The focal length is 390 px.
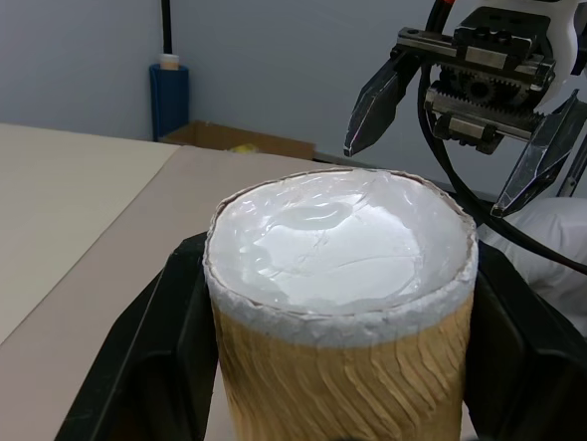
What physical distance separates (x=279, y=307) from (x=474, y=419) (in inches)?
1.69

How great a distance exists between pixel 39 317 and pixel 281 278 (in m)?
0.337

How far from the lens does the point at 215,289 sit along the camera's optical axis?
0.068 m

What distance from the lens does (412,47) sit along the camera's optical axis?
19.0cm

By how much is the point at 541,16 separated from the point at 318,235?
0.170 metres

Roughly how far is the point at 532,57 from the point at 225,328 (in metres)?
0.181

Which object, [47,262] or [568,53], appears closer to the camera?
[568,53]

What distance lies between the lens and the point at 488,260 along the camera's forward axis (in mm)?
75

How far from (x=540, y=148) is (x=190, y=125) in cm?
127.1

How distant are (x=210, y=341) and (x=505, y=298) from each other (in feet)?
0.177

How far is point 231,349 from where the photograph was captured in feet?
0.228

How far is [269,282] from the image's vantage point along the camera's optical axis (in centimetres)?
6.8

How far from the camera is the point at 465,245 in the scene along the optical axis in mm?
70

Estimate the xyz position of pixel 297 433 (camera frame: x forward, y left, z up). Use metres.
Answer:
(0.067, -0.001, -0.037)

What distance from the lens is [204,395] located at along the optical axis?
7.0cm

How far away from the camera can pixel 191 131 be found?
1.294 m

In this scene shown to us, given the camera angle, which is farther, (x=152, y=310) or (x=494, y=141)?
(x=494, y=141)

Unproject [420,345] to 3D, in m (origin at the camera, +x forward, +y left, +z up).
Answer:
(0.061, -0.020, -0.019)

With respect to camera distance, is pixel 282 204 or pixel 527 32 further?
pixel 527 32

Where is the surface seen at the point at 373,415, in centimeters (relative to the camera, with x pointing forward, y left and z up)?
(6.3, -1.3, -3.1)

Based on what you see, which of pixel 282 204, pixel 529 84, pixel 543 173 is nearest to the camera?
pixel 282 204

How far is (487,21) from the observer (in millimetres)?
176

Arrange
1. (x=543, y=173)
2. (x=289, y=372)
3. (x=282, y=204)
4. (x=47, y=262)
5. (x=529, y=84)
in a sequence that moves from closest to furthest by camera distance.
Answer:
(x=289, y=372), (x=282, y=204), (x=543, y=173), (x=529, y=84), (x=47, y=262)
